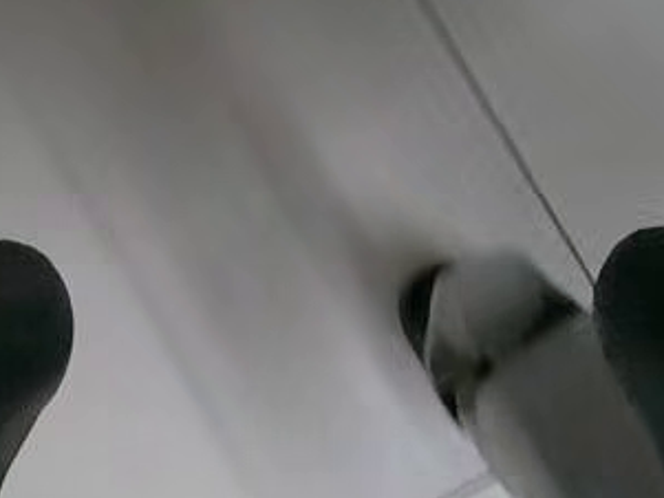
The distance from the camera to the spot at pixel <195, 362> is 62 cm.
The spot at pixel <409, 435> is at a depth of 60 cm.
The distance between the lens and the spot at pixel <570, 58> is 62 cm.
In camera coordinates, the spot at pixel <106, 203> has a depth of 61 cm.
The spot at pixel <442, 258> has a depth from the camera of 60 cm.
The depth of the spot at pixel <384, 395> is 60 cm.
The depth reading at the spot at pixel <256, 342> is 61 cm.
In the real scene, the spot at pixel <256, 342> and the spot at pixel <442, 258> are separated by 14 cm, point to point.
